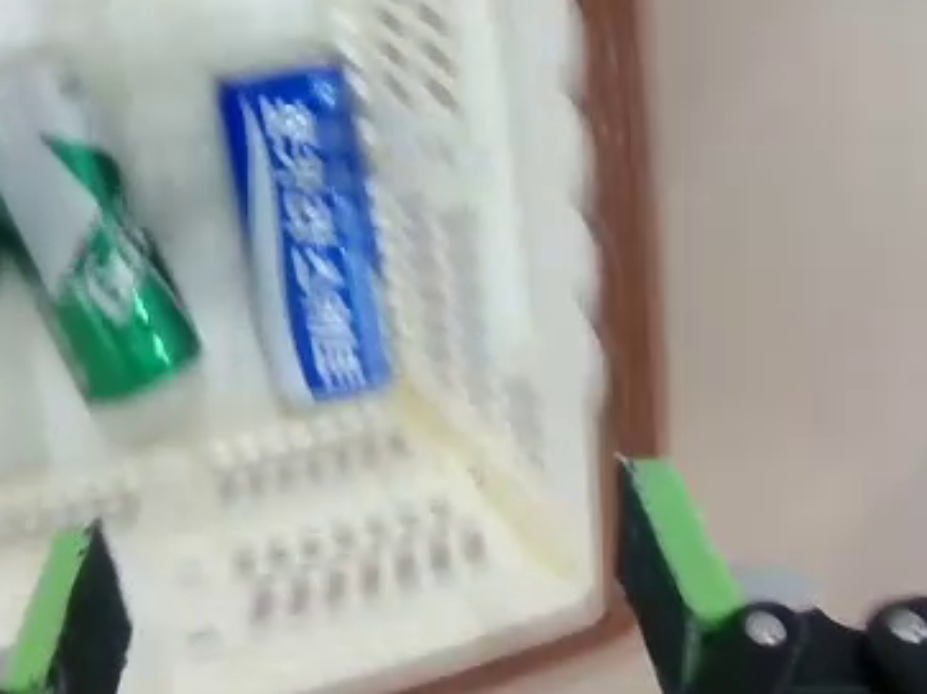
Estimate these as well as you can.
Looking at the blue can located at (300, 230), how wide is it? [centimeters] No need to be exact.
It's about 5cm across.
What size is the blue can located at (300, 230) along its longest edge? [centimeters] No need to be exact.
13cm or so.
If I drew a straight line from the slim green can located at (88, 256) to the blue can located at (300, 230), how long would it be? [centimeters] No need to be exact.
Looks like 8cm.
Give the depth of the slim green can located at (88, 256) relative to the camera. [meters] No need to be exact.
That's 0.32m.
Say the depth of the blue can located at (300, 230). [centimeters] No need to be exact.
About 34cm.
